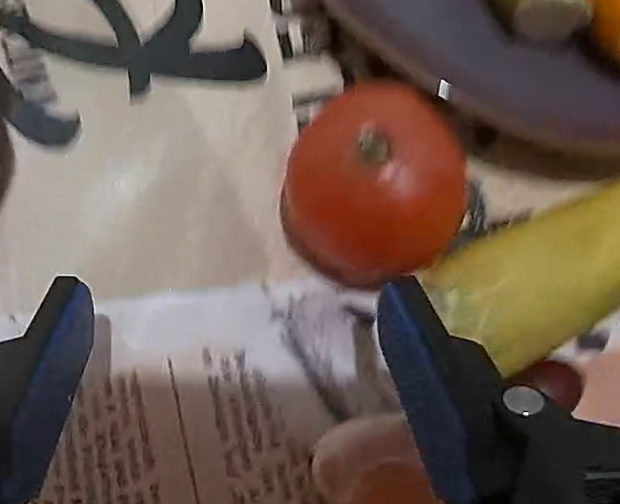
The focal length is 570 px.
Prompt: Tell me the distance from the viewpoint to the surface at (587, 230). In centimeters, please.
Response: ~14.1 cm

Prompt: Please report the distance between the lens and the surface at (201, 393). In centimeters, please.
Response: ~14.1 cm

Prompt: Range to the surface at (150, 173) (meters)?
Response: ~0.160 m

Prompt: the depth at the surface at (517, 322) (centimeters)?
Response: ~12.9 cm

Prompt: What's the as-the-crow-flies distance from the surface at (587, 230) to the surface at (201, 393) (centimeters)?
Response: ~10.9 cm

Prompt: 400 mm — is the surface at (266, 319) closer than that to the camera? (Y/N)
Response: Y

